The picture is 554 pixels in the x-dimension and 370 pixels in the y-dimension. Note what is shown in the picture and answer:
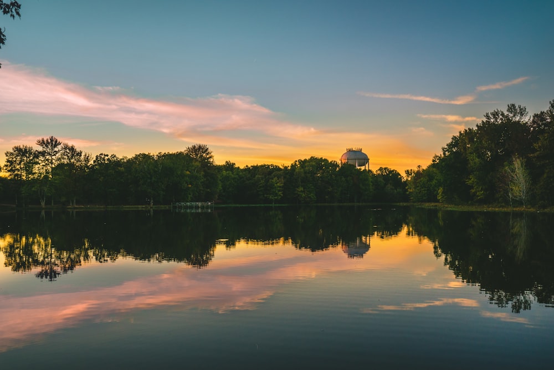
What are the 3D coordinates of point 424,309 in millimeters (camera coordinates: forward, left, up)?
(11852, -4235, -3559)

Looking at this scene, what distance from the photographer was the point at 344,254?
875 inches

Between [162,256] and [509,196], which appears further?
[509,196]

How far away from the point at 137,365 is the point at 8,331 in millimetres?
4404

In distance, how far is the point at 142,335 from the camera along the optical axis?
9.69m

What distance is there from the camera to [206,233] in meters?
35.3

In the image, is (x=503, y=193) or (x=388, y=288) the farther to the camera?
(x=503, y=193)

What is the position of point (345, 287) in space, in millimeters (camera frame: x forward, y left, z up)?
(14469, -2396, -3569)

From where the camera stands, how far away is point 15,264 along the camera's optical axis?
20.0 metres

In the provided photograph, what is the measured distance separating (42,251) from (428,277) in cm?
2146

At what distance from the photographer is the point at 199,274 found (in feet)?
55.8

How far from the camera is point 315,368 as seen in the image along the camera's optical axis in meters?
7.91

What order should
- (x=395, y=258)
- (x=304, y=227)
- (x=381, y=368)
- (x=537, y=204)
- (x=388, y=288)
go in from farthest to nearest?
(x=537, y=204) → (x=304, y=227) → (x=395, y=258) → (x=388, y=288) → (x=381, y=368)

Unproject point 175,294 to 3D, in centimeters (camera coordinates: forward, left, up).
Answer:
(1362, 333, -360)

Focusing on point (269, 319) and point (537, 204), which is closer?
point (269, 319)

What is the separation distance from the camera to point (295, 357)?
8.41 metres

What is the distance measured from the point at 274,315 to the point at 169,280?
6.21 metres

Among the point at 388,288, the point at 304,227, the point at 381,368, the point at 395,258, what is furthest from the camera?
the point at 304,227

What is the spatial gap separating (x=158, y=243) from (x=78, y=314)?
16465 mm

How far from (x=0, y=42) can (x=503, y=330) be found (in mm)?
15067

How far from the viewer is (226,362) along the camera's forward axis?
820 cm

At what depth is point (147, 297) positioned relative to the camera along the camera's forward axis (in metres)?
13.4

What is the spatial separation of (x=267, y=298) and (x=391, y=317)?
154 inches
